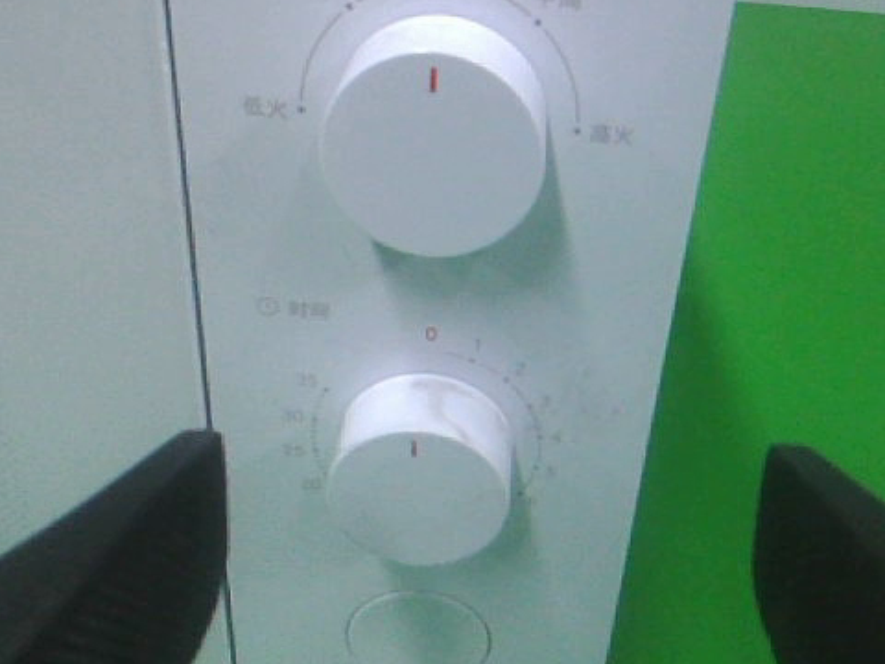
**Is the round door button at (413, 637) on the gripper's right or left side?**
Left, that's it.

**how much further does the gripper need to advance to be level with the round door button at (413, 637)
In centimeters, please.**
About 7.5cm along the axis.

